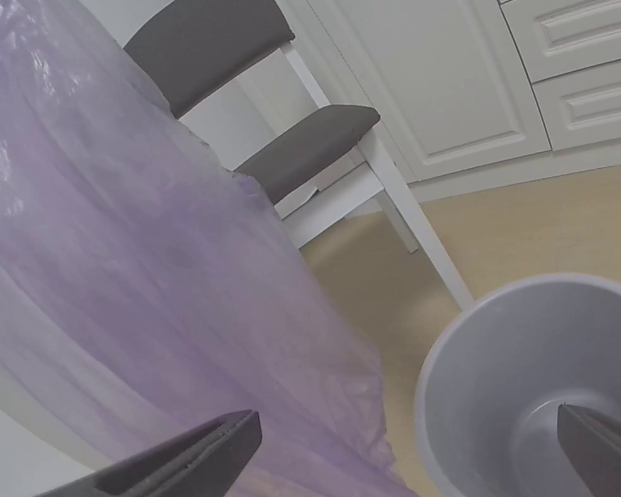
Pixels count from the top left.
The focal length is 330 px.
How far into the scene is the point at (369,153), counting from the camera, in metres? 0.359 m
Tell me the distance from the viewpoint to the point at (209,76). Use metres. 0.617 m
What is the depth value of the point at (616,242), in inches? 16.9 in
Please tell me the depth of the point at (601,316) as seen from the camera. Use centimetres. 21.9 cm
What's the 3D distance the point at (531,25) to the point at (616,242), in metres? 0.463 m
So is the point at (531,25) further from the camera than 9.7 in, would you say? yes
